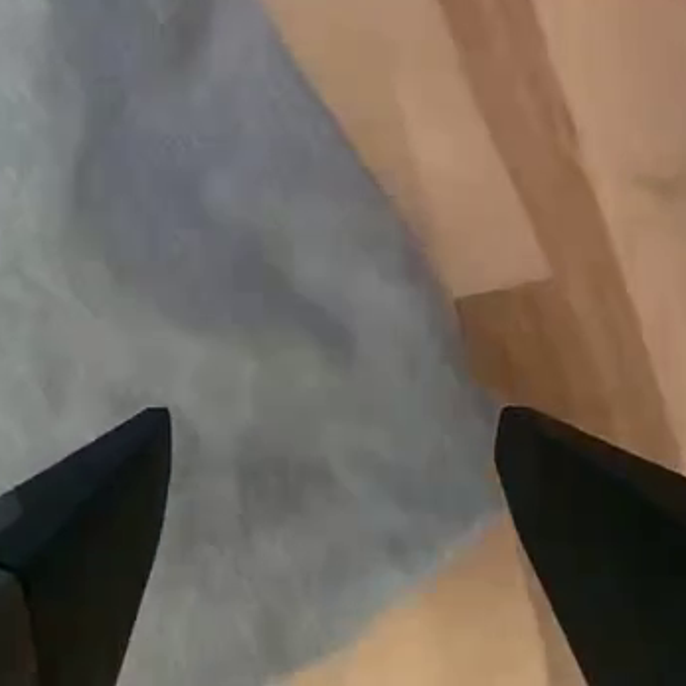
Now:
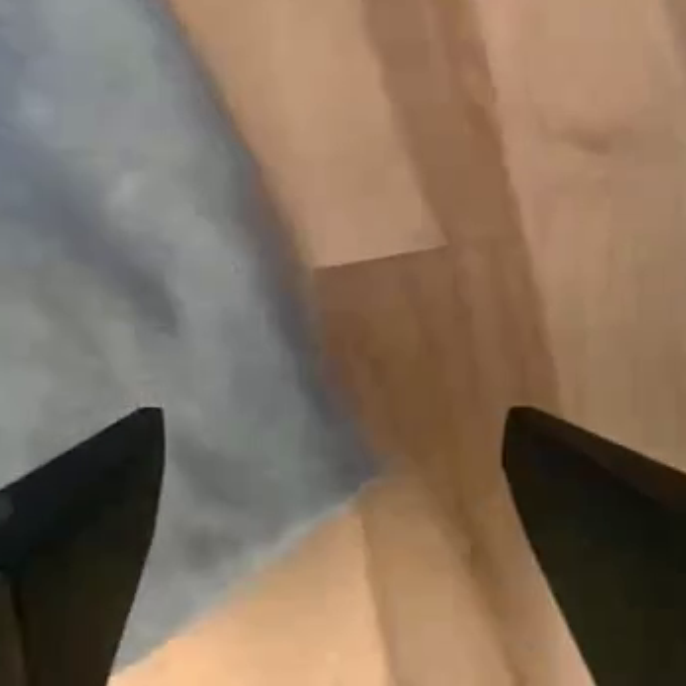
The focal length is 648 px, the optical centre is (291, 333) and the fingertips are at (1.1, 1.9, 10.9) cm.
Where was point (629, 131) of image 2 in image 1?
out of view
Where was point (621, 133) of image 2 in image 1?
[684, 176]
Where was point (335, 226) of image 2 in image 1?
[466, 263]
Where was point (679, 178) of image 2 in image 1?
out of view
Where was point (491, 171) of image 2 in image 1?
[587, 210]
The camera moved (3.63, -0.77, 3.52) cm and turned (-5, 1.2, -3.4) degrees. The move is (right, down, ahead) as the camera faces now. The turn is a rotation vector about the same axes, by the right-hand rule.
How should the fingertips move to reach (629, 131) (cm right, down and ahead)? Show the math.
Match in image 1: out of view, so can't triangulate
Depth by eye ≈ 14.3 cm
Right of the camera = (x − centre x) × depth / focal length = (629 − 291) × 14.3 / 648 = 7.5 cm
Down from the camera = (y − centre y) × depth / focal length = (131 − 333) × 14.3 / 648 = -4.5 cm
From the fingertips = (right, down, depth) − fingertips = (7.5, -4.5, 14.3) − (1.1, 1.9, 10.9) = (6.4, -6.4, 3.4) cm
Between the fingers? no
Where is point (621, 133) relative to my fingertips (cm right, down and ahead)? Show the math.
Match in image 1: (684, 176)
Lens distortion: small
With the camera's turn undone = (684, 176) rotated by (5, -1.2, 3.4) degrees = (685, 141)
Disparity in x = 685 − 621 = 64 px
Pixels from centre = 685 − 291 = 394 px
Depth = (focal length × move right − pixels from centre × move ahead) / disparity = (648 × 3.63 − 394 × 3.52) / 64 = (2352.24 − 1386.88) / 64 = 965.36 / 64 = 15.1 cm
Right of the camera = (x − centre x) × depth / focal length = (621 − 291) × 15.1 / 648 = 7.7 cm
Down from the camera = (y − centre y) × depth / focal length = (133 − 333) × 15.1 / 648 = -4.7 cm
From the fingertips = (right, down, depth) − fingertips = (7.7, -4.7, 15.1) − (1.1, 1.9, 10.9) = (6.6, -6.6, 4.2) cm
Between the fingers? no
